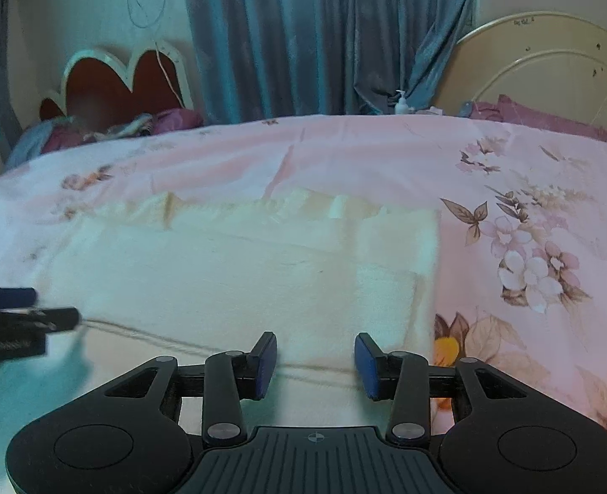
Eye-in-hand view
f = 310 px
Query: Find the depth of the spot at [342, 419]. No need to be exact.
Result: 145 millimetres
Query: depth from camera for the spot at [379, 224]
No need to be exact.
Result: 253 millimetres
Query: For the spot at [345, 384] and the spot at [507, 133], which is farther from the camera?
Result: The spot at [507, 133]
